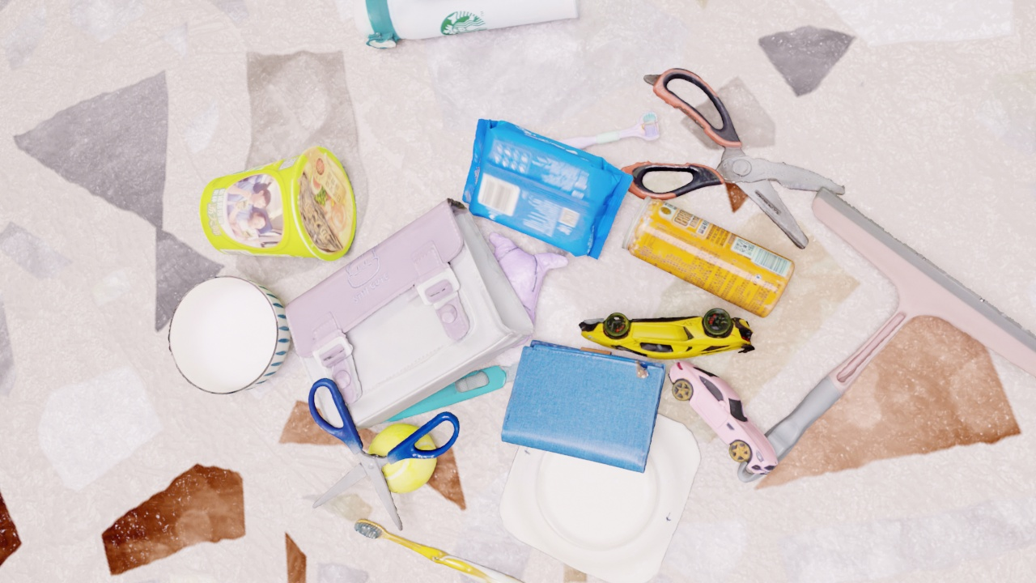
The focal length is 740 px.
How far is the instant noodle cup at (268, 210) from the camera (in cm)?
74.1
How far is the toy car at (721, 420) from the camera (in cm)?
65.1
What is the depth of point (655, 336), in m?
0.652
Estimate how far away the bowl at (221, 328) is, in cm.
75.0
